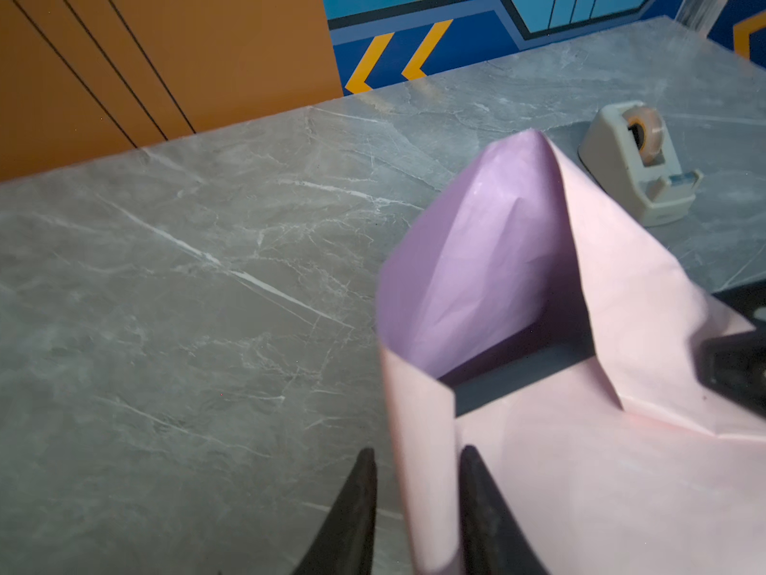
**Fingertip proximity: the small beige tape dispenser at [626, 152] or the paper at [665, 482]?
A: the small beige tape dispenser B: the paper**
B

